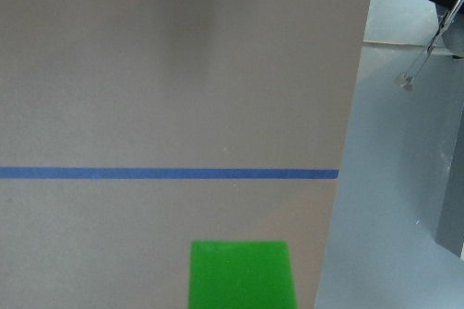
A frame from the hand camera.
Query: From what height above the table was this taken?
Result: It's 36.3 centimetres up.
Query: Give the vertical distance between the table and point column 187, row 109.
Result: It's 0.0 centimetres up.
